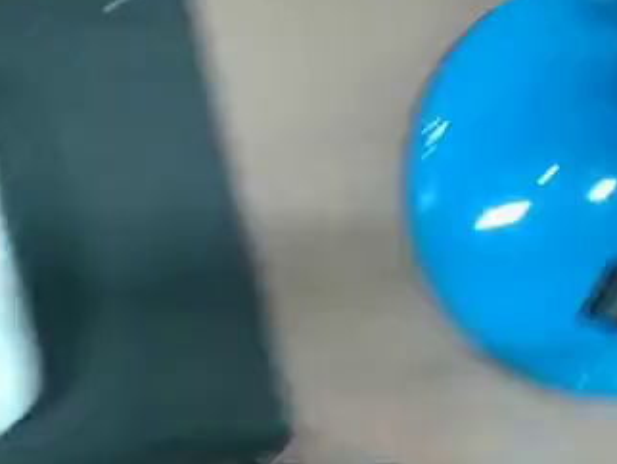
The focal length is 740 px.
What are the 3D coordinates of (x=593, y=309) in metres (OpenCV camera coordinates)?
(0.080, 0.022, 0.201)

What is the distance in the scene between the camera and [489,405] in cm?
23.3

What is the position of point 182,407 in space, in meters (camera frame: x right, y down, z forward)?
(-0.039, 0.055, 0.232)

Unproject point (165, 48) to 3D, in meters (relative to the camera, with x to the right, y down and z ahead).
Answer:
(-0.044, -0.056, 0.236)

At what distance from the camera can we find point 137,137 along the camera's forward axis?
23.5 cm

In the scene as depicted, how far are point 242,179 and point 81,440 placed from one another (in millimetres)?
95

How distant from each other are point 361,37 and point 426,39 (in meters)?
0.021

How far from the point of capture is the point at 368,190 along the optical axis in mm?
236

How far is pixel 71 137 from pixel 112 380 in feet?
0.249

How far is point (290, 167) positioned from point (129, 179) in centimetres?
5.0

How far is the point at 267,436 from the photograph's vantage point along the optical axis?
0.232 m

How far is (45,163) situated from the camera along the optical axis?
234 millimetres

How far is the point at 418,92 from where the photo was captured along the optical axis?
0.237 m

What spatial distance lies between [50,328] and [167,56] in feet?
0.299

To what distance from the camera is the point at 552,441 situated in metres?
0.233

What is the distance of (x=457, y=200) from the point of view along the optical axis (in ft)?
0.745

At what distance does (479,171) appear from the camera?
228 millimetres

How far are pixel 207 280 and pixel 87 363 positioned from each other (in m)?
0.045
